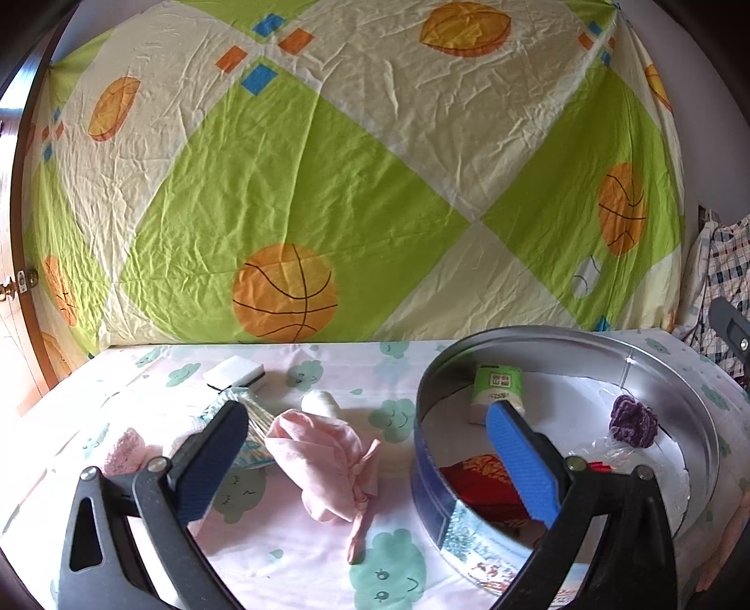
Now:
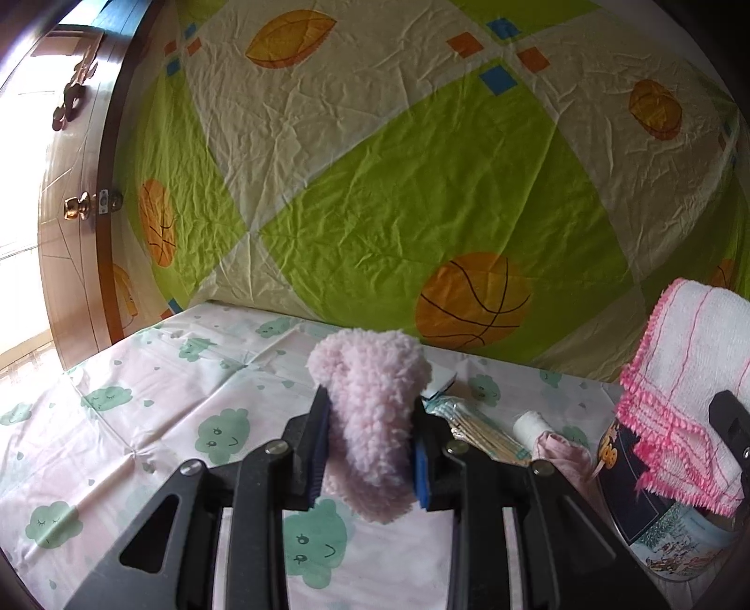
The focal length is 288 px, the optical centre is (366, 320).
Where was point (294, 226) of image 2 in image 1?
[136, 270]
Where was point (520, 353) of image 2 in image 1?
[354, 331]
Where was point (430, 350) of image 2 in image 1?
[263, 348]
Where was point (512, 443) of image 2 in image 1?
hidden
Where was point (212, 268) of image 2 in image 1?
[101, 319]
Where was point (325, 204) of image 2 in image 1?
[149, 246]
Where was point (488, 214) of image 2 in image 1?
[263, 209]
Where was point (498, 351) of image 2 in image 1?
[330, 334]
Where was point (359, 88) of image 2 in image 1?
[154, 139]
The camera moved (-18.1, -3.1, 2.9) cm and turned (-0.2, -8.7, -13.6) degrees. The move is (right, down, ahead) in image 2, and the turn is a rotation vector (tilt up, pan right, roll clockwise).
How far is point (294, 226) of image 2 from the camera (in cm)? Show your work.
Same point in image 1: (136, 270)
Lens distortion: too large to triangulate
Estimated depth: about 35.7 cm
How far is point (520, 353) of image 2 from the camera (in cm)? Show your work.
Same point in image 1: (354, 331)
Lens distortion: too large to triangulate
Estimated depth: about 37.3 cm
